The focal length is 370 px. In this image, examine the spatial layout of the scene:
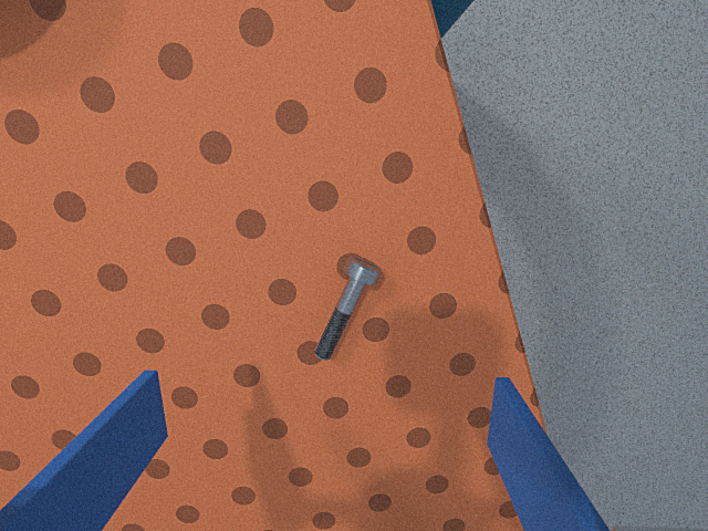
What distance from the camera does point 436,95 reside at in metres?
0.143

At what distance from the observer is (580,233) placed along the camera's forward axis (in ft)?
3.103

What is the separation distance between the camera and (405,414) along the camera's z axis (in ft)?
0.603

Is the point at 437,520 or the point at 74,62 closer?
the point at 74,62

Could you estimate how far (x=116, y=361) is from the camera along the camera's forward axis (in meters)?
0.170

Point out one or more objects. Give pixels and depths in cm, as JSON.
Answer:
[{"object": "bolt", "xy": [347, 301], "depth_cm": 15.3}]

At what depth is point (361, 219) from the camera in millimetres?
156

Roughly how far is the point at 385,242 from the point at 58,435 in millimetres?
183

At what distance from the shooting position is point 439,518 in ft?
0.669

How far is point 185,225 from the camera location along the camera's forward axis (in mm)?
154

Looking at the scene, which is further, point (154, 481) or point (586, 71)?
point (586, 71)

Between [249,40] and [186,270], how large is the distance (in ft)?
0.307

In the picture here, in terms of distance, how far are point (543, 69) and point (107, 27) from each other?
93.9cm

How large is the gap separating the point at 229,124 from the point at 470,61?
0.846 metres

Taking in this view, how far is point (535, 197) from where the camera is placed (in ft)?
3.003

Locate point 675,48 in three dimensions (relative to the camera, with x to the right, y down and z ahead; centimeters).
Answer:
(71.8, -48.6, 83.1)

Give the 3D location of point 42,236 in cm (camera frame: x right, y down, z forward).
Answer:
(-12.8, -1.2, 15.3)

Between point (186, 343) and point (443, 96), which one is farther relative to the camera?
point (186, 343)
